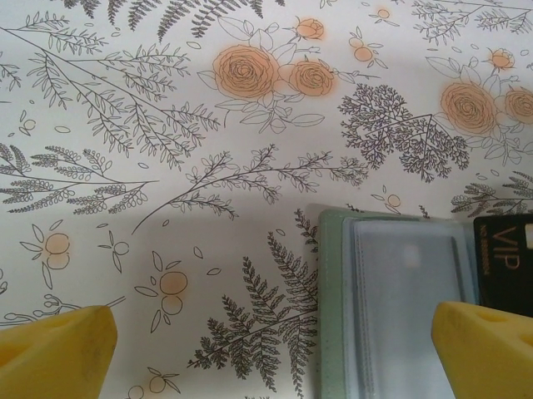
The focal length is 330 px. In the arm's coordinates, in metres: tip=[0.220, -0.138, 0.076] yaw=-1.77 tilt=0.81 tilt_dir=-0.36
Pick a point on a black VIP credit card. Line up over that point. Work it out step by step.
Black VIP credit card: at (504, 237)
Going straight down, the gripper lands at: (252, 318)
Gap right in the image ≈ 0.118 m
Gap up in the image ≈ 0.035 m
Image right, in the arm's axes = (cos(yaw), sin(yaw)) = (cos(-1.77), sin(-1.77)) = (-0.198, -0.980)
Image up, in the arm's axes = (-sin(yaw), cos(yaw)) = (0.980, -0.198)
Move = gap right × image right + gap up × image up = 0.118 × (-0.198, -0.980) + 0.035 × (0.980, -0.198) = (0.011, -0.123) m
Goal = tip + move = (0.220, -0.138) + (0.011, -0.123) = (0.231, -0.261) m
Distance to move = √(0.011² + (-0.123)²) = 0.123 m
Lined up to begin with (within 0.02 m)? 0.123 ≥ 0.02, so no
